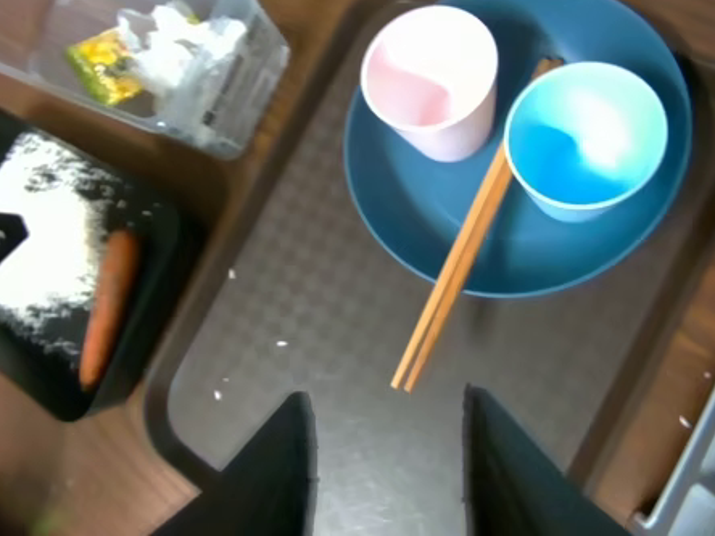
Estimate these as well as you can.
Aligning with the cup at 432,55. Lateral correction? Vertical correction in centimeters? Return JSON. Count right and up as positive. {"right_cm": 3.0, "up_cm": 4.5}
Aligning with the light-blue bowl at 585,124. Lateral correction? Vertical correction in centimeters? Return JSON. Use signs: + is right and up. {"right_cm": 11.8, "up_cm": 0.9}
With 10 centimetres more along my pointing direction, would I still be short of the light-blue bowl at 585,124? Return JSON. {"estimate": true}
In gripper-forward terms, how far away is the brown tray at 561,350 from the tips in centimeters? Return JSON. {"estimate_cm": 19.7}
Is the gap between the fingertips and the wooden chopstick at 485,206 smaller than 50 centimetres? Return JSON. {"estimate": true}
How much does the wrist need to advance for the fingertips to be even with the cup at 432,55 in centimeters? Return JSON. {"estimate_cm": 25.3}
